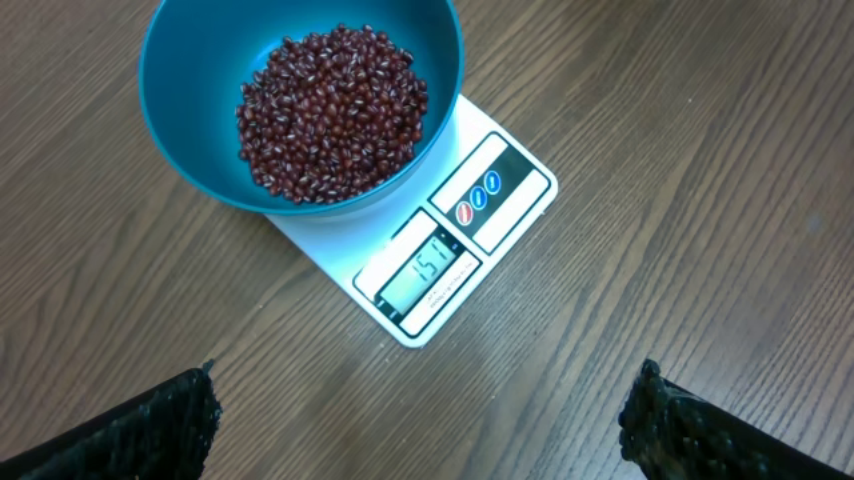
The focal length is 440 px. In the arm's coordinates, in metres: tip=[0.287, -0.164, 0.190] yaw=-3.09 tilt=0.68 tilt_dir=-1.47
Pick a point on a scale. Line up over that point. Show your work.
Scale: at (407, 251)
Where the gripper would land: (437, 358)
Gap right in the picture: about -0.020 m
Gap up in the picture: about 0.068 m
Picture right, in the arm's axes = (cos(yaw), sin(yaw)) = (cos(-3.09), sin(-3.09)) = (-0.999, -0.052)
Picture up, in the arm's axes = (-sin(yaw), cos(yaw)) = (0.052, -0.999)
Move = gap right * picture right + gap up * picture up = -0.020 * (-0.999, -0.052) + 0.068 * (0.052, -0.999) = (0.024, -0.067) m
Target = tip + move = (0.287, -0.164) + (0.024, -0.067) = (0.311, -0.231) m
Distance to move = sqrt(0.024^2 + (-0.067)^2) = 0.071 m
Lined up before the move (within 0.02 m)? 0.071 >= 0.02, so no
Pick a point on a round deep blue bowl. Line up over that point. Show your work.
Round deep blue bowl: at (211, 39)
Where the gripper would land: (437, 358)
Gap right in the picture: about -0.135 m
Gap up in the picture: about 0.185 m
Picture right, in the arm's axes = (cos(yaw), sin(yaw)) = (cos(-3.09), sin(-3.09)) = (-0.999, -0.052)
Picture up, in the arm's axes = (-sin(yaw), cos(yaw)) = (0.052, -0.999)
Move = gap right * picture right + gap up * picture up = -0.135 * (-0.999, -0.052) + 0.185 * (0.052, -0.999) = (0.144, -0.178) m
Target = tip + move = (0.287, -0.164) + (0.144, -0.178) = (0.431, -0.342) m
Distance to move = sqrt(0.144^2 + (-0.178)^2) = 0.229 m
Lined up before the move (within 0.02 m)? 0.229 >= 0.02, so no
